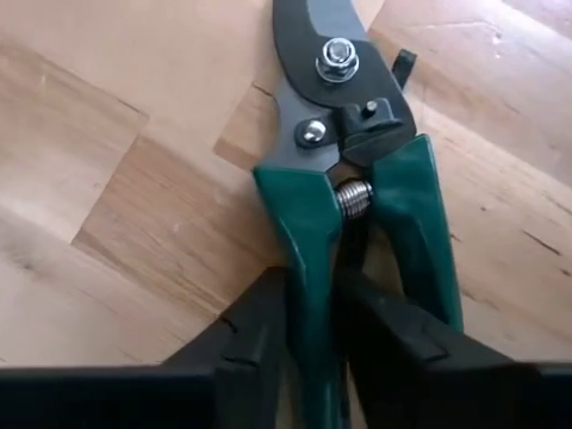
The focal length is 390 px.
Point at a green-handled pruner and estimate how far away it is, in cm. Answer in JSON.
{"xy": [346, 118], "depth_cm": 10.5}
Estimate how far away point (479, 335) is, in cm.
11.3
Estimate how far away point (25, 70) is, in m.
0.12
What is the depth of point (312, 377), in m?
0.10
